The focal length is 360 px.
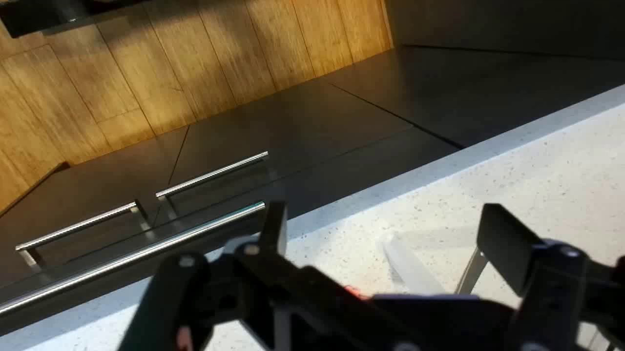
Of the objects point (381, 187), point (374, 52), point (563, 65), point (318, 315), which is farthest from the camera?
point (374, 52)

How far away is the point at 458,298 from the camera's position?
100mm

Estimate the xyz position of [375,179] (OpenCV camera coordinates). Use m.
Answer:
(0.066, 0.003, 0.391)

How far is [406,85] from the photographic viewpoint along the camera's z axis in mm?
695

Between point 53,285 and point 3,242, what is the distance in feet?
1.084

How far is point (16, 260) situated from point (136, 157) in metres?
0.388

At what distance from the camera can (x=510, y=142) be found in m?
0.367

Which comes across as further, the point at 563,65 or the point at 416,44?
the point at 416,44

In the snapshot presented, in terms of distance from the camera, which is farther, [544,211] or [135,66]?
[135,66]

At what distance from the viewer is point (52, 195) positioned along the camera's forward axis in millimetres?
775

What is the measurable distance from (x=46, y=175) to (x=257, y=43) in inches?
27.18

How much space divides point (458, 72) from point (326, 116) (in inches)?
10.11

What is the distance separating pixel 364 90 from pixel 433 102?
23.3 centimetres

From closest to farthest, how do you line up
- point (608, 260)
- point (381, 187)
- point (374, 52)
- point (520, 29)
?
point (381, 187)
point (608, 260)
point (520, 29)
point (374, 52)

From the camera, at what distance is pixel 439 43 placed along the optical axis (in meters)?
0.881

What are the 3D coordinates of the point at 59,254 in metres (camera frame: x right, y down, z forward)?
(-0.341, 0.104, 0.479)

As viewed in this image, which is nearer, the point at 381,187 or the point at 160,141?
the point at 381,187

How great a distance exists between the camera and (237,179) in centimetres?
52.5

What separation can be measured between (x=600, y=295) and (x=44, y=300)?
463 millimetres

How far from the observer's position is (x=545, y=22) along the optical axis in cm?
57.6

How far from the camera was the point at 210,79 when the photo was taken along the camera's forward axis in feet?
3.357

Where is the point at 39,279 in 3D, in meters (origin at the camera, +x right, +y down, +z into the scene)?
(-0.325, 0.121, 0.423)

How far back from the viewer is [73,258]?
45.4cm
